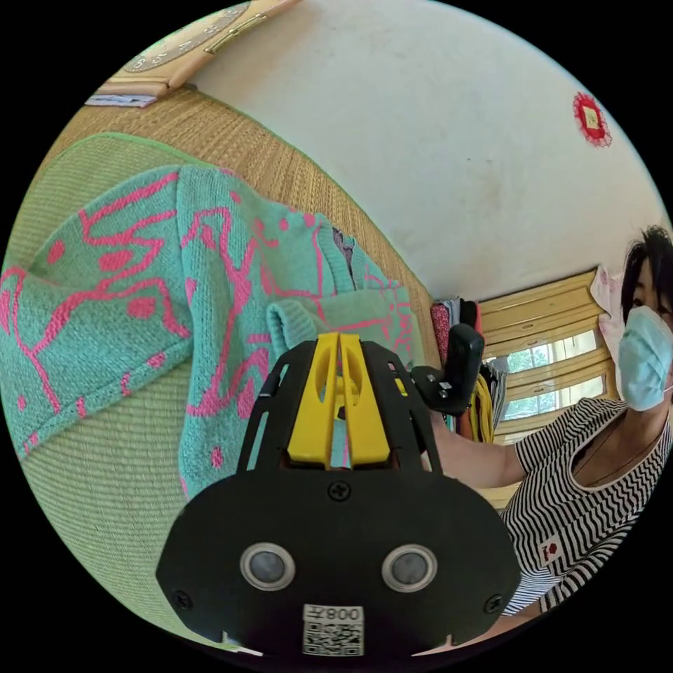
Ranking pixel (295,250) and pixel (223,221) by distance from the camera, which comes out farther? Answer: pixel (295,250)
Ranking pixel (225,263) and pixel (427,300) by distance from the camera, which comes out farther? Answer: pixel (427,300)
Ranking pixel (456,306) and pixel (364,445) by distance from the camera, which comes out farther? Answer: pixel (456,306)
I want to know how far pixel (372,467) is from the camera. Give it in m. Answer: 0.061
